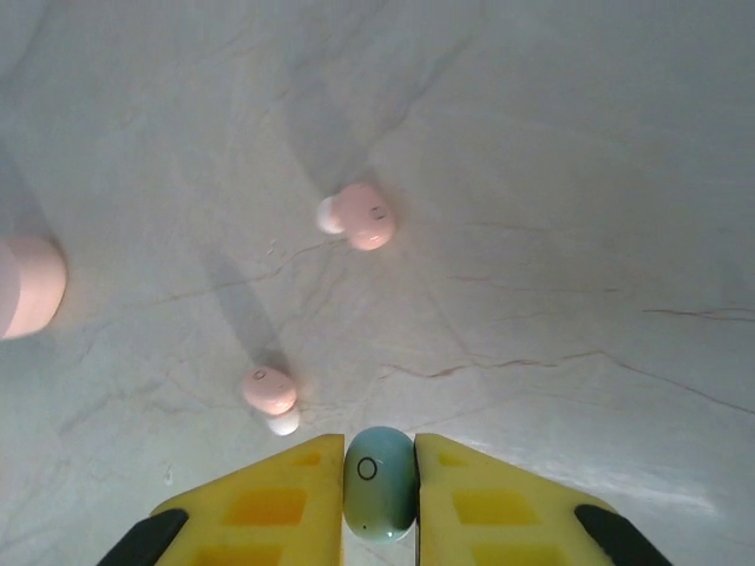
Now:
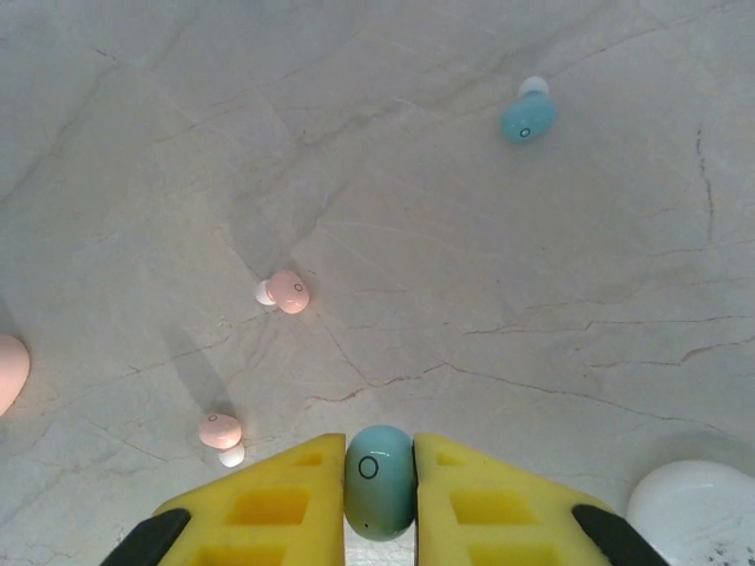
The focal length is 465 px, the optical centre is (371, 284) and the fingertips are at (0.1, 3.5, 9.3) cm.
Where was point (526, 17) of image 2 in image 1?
out of view
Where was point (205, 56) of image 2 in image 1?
out of view
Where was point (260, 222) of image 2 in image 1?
[325, 105]
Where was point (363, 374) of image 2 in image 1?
[467, 347]
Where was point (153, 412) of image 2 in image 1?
[195, 348]
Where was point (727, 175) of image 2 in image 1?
out of view
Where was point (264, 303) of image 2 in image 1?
[329, 230]
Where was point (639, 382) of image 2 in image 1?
out of view
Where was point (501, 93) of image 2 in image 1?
out of view
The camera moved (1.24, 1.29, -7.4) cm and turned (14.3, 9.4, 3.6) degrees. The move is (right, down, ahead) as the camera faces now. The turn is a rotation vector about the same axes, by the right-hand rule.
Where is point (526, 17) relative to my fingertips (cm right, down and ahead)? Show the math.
Same point in image 1: out of view, so can't triangulate
Depth ≈ 20.1 cm
Right of the camera ≈ 6.8 cm
Down from the camera ≈ -11.7 cm
Offset = (right, down, depth) - fingertips = (6.8, -11.7, 20.1) - (0.1, 3.5, 9.3) = (6.7, -15.2, 10.8) cm
Between the fingers? no
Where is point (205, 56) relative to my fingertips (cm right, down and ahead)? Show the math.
Same point in image 1: out of view, so can't triangulate
Depth ≈ 25.5 cm
Right of the camera ≈ -9.2 cm
Down from the camera ≈ -12.7 cm
Offset = (right, down, depth) - fingertips = (-9.2, -12.7, 25.5) - (0.1, 3.5, 9.3) = (-9.3, -16.2, 16.2) cm
Between the fingers? no
